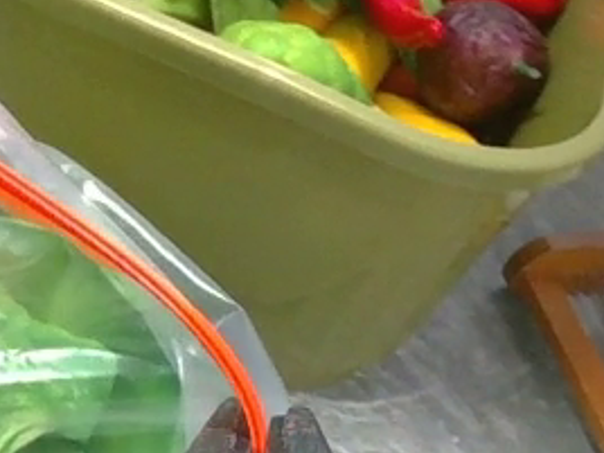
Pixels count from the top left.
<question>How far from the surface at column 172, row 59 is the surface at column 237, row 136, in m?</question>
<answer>About 0.034 meters</answer>
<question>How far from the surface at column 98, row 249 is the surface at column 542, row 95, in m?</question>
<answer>About 0.322 meters</answer>
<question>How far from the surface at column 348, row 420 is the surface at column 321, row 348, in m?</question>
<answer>About 0.051 meters</answer>
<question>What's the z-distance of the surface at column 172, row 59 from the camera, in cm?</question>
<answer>About 29.6 centimeters</answer>
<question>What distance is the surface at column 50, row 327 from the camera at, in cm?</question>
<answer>About 15.2 centimeters</answer>
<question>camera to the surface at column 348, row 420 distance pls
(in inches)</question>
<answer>About 16.9 inches</answer>
